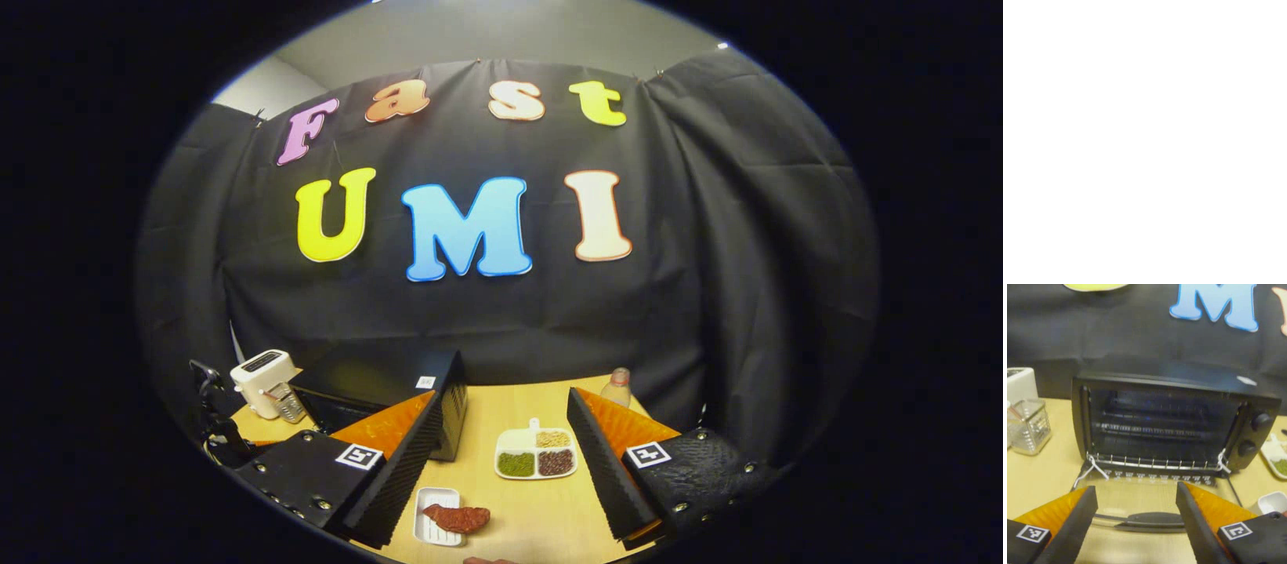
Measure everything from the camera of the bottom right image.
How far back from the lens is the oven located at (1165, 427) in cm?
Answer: 41.1 centimeters
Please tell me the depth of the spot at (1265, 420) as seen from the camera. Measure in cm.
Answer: 25.5 centimeters
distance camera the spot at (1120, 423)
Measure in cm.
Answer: 40.2 centimeters
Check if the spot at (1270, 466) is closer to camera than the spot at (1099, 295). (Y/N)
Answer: Y
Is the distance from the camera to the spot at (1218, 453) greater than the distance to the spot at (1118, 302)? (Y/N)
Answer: N
